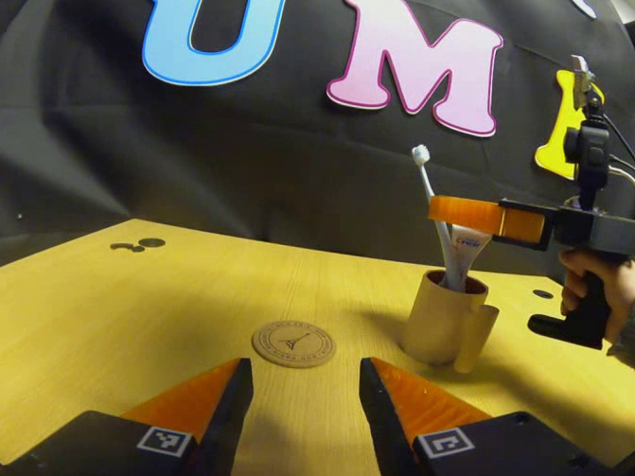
lens-to-cup at (444,319) distance ... 29.6 cm
deeper of pixel (306,202) and the toothpaste at (466,245) ... Pixel (306,202)
shallower of pixel (499,424) and pixel (291,328) ... Pixel (499,424)
far object pixel (251,445) vs the coaster at (293,343) ... The coaster at (293,343)
which farther pixel (77,309) vs pixel (184,437) ... Pixel (77,309)
range to pixel (215,421) ... 8.6 cm
